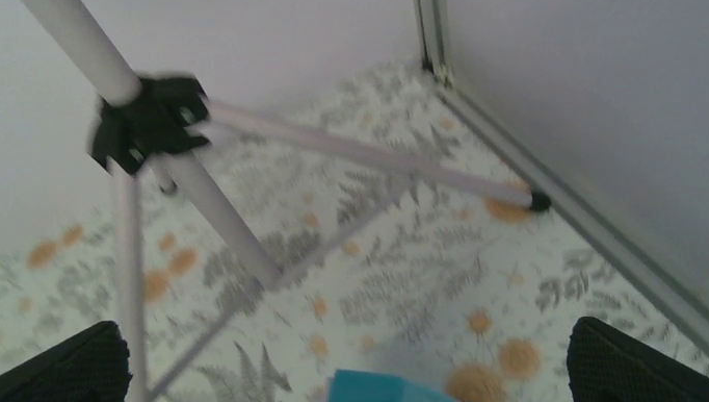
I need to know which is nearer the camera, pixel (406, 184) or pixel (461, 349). Pixel (461, 349) is nearer.
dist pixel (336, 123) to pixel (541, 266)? Roughly 28.4 cm.
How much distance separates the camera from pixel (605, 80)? Maybe 32.1 cm.
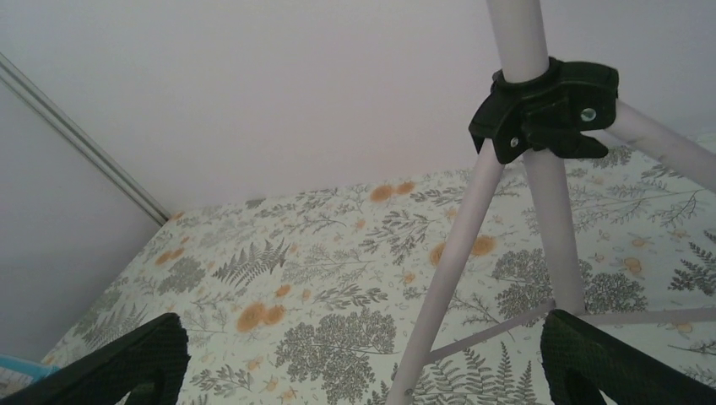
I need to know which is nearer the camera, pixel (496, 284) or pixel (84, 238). Pixel (496, 284) is nearer.
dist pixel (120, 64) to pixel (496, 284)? Roughly 67.3 cm.
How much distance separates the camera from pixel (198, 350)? Maybe 49.9 cm.
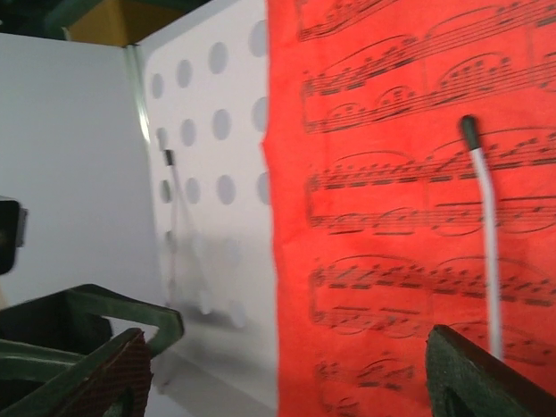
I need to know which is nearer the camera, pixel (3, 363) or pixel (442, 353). Pixel (442, 353) is nearer.
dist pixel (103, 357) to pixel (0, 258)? Roughly 17.0 cm.
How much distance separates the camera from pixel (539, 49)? Maybe 12.1 cm.
